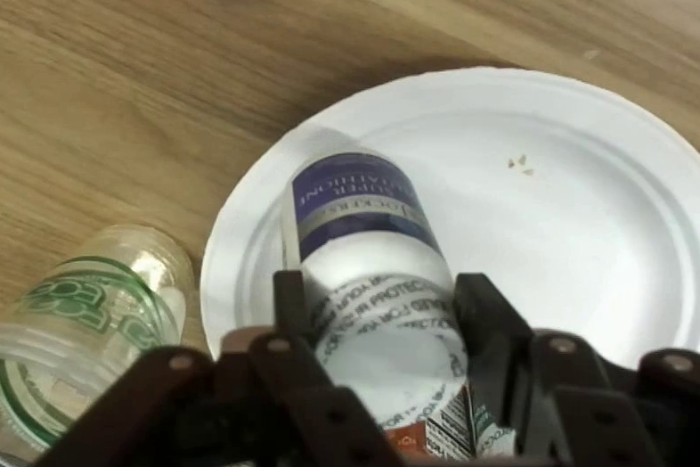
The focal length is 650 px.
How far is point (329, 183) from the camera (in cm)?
20.0
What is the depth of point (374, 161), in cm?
21.1
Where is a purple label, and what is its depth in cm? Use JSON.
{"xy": [354, 192], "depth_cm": 19.2}
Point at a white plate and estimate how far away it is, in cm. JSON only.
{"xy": [579, 208], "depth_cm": 26.0}
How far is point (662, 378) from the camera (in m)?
0.115
